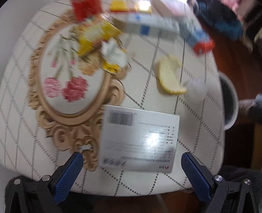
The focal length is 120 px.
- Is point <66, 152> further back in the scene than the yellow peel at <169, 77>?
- no
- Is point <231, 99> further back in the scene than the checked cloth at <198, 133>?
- yes
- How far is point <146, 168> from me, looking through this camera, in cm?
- 15.2 centimetres
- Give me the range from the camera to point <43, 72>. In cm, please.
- 16.9 centimetres
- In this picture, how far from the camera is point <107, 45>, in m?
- 0.161 metres
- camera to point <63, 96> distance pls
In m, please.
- 0.164 metres
